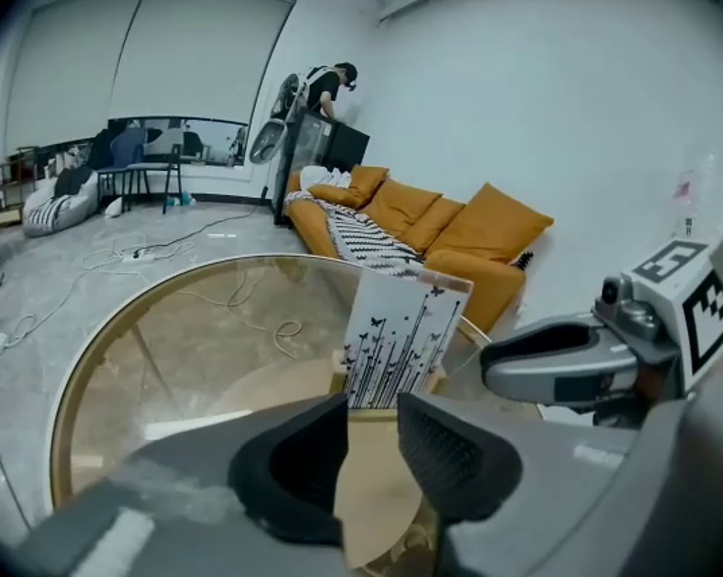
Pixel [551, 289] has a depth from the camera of 663 millimeters.
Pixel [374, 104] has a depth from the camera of 1552 millimeters.
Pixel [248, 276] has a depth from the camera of 334 millimeters.
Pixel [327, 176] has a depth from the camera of 1534 millimeters.
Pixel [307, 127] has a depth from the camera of 1358 millimeters.
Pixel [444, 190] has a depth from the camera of 1080 millimeters.
